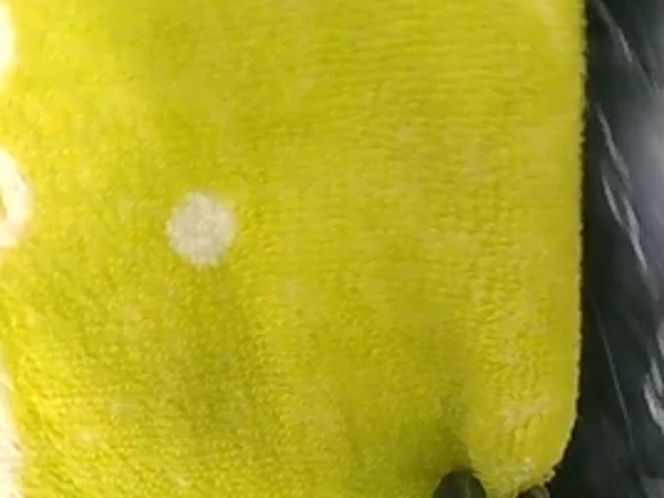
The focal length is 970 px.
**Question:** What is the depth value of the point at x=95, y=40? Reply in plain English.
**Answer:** About 5.5 in.

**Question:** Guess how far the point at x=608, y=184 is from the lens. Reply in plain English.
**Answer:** About 5.4 in.

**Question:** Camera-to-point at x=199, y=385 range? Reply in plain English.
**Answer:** Looks like 5.6 in.

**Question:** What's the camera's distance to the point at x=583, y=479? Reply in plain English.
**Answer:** The point at x=583, y=479 sits about 5.7 in away.

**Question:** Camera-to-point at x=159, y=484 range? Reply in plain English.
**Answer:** 5.7 in.

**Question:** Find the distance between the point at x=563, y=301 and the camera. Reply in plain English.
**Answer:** 5.1 in or so.

